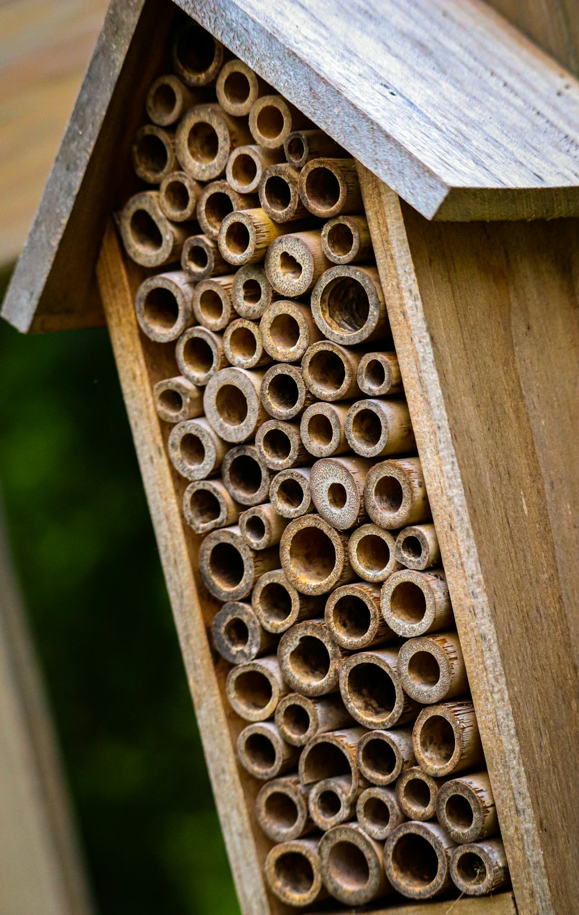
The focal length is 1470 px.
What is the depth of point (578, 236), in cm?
33.9
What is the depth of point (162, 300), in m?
0.344
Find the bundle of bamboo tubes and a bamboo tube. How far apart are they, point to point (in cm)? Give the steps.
Bundle of bamboo tubes: at (306, 493), depth ≈ 31.1 cm
Bamboo tube: at (350, 305), depth ≈ 31.4 cm
Difference across the image ≈ 4.1 cm
Depth difference = 31.4 - 31.1 = 0.3 cm
Distance = √(difference across the image² + depth difference²) = √(4.1² + 0.3²) = 4.1 cm
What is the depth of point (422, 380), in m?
0.293
